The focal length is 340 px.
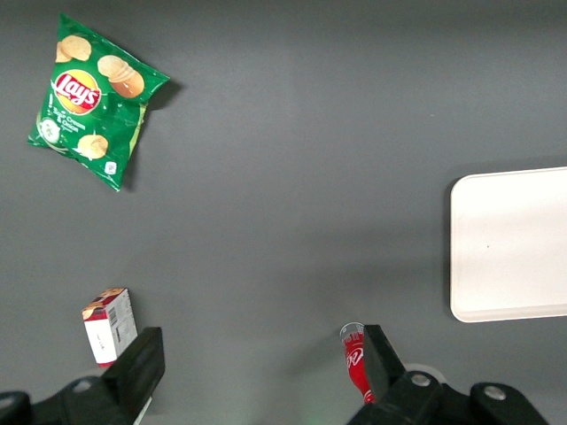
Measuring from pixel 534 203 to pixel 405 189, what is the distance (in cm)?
22.2

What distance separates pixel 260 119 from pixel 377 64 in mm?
208

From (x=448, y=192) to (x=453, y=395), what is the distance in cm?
53.7

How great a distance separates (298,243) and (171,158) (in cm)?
25.9

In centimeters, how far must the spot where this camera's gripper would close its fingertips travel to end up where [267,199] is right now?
43.4

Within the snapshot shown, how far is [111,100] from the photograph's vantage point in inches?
19.86

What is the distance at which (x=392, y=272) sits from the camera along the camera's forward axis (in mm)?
610

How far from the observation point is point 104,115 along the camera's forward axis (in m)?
0.508

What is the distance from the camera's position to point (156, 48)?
0.546 meters

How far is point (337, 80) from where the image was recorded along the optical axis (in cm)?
55.0

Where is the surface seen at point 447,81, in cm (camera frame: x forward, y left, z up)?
(54.7, -25.9, 21.8)

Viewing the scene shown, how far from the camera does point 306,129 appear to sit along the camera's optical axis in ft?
1.856

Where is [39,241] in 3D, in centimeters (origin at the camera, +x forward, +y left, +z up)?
(61.1, 44.2, -4.3)

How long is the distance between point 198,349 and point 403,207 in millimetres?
457

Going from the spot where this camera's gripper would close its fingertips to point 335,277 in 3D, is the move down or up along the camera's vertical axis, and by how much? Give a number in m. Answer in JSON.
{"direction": "down", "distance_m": 0.055}

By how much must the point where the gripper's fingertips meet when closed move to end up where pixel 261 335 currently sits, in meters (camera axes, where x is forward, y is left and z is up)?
(0.475, 0.033, -0.167)

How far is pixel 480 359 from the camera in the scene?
0.639 m

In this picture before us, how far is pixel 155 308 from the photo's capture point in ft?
2.074

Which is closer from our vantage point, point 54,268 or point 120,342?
point 120,342

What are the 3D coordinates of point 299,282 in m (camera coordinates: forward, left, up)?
(0.617, -0.023, -0.118)

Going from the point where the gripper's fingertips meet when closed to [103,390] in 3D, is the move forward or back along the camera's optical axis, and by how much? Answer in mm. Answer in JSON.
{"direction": "back", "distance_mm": 61}

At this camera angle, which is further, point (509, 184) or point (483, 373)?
point (483, 373)

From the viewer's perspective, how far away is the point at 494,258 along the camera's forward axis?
60.0cm

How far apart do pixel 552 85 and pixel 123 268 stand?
0.782 metres

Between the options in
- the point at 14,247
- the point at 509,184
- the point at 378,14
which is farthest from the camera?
the point at 14,247

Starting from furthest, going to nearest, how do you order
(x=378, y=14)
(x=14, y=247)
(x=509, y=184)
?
(x=14, y=247) → (x=509, y=184) → (x=378, y=14)

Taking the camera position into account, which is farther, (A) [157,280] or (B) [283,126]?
(A) [157,280]
